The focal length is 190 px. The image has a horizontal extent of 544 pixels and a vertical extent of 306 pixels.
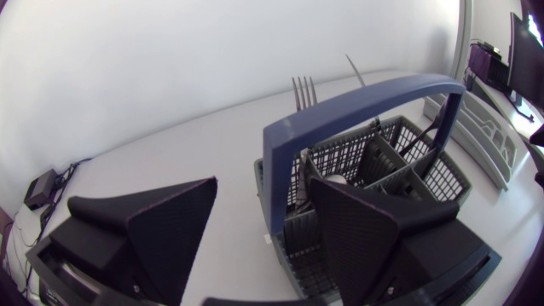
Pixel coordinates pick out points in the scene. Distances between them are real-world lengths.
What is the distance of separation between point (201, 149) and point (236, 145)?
0.079m

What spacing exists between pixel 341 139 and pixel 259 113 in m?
0.290

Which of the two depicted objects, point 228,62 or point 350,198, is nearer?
point 350,198

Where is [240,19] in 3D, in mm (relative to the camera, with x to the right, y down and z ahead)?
(-75, -323, 382)

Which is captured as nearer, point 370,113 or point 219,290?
point 370,113

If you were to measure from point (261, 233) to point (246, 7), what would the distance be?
48.0 centimetres

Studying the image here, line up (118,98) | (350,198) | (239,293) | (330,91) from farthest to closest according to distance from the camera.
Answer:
(330,91)
(118,98)
(239,293)
(350,198)

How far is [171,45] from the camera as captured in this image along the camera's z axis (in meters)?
0.363

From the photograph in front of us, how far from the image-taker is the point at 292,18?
421 millimetres

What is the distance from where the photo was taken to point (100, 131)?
0.403 meters

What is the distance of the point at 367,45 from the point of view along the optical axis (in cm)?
54.6

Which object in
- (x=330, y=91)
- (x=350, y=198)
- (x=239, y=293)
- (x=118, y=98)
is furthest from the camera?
(x=330, y=91)

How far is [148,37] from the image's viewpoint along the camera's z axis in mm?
325

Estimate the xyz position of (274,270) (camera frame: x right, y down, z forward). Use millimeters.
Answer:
(5, 154, 218)

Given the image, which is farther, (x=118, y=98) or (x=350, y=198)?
(x=118, y=98)

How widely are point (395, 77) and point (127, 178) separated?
0.896 metres

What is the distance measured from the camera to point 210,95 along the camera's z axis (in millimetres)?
485

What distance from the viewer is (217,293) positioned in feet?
0.645

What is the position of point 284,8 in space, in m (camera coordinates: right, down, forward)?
(0.036, -0.368, 0.396)

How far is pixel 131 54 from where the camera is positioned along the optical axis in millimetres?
331

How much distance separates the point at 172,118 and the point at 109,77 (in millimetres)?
221

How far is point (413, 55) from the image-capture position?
2.145 ft

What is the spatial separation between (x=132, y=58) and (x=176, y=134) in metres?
0.234
